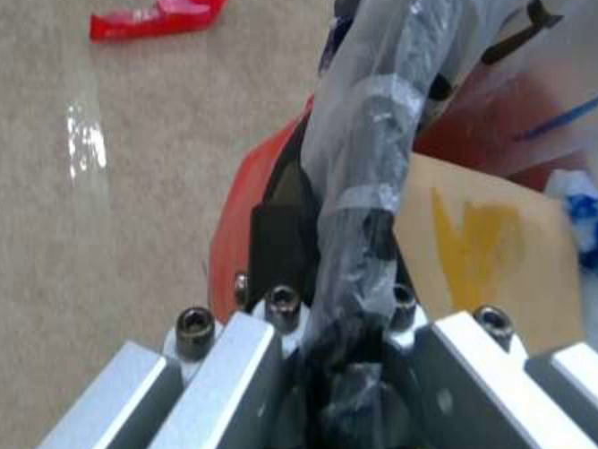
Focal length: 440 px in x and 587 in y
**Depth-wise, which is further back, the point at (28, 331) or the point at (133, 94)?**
point at (133, 94)

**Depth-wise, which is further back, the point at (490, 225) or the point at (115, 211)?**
point at (115, 211)

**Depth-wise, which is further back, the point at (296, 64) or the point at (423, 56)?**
point at (296, 64)

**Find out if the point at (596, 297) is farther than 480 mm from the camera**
no

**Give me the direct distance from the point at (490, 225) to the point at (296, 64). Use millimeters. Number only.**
600

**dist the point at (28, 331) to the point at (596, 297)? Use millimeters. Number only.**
473

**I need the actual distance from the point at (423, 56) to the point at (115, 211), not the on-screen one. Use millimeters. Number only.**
486

